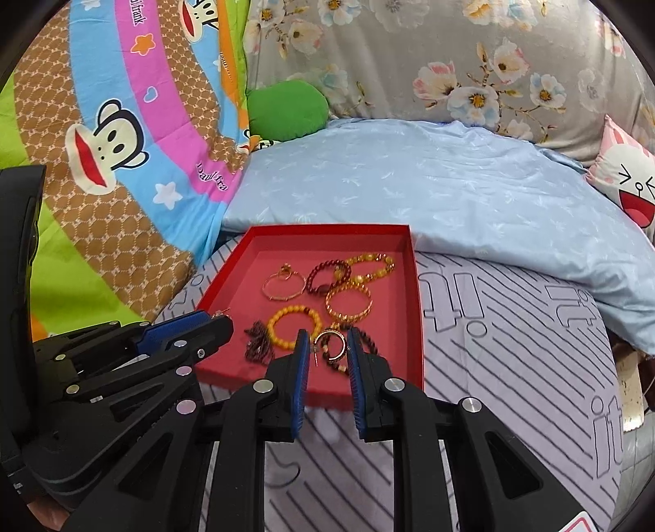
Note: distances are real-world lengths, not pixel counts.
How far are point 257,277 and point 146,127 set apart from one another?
1.419ft

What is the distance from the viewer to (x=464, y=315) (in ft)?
0.871

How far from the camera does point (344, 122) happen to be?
905 mm

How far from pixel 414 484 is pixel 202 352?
0.361ft

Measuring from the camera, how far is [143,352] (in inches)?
4.34

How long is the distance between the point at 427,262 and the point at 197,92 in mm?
678

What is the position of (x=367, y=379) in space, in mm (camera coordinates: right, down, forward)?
(14, 36, 83)

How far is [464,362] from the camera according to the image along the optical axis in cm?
22.3

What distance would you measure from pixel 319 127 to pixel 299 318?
2.850ft

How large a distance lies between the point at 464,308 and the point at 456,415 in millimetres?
241

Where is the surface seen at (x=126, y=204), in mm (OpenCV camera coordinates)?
(-354, -125, 329)

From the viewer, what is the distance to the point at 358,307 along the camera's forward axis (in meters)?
0.297

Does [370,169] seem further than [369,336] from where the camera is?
Yes

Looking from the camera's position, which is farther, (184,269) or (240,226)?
(240,226)

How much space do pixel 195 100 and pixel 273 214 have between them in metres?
0.430

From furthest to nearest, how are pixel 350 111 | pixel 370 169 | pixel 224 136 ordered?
pixel 350 111
pixel 224 136
pixel 370 169

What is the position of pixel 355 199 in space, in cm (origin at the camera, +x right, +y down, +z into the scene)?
(4.7, -13.1, 42.5)

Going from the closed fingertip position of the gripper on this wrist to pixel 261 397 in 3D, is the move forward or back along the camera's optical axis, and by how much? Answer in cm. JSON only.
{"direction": "back", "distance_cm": 5.8}

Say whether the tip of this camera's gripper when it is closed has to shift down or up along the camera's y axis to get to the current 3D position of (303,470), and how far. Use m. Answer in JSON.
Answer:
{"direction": "down", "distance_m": 0.130}

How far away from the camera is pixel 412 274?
10.88 inches

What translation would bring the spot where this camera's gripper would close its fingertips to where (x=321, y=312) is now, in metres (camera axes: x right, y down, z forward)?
(-0.010, 0.007, 0.170)

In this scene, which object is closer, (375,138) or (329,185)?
(329,185)

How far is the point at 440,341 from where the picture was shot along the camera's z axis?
0.247 metres

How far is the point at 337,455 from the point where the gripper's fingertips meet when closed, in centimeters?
12.7

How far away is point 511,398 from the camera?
0.590ft

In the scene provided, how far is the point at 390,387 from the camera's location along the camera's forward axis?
7.5 cm

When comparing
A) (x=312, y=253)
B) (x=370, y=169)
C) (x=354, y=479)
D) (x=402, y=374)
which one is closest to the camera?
(x=354, y=479)
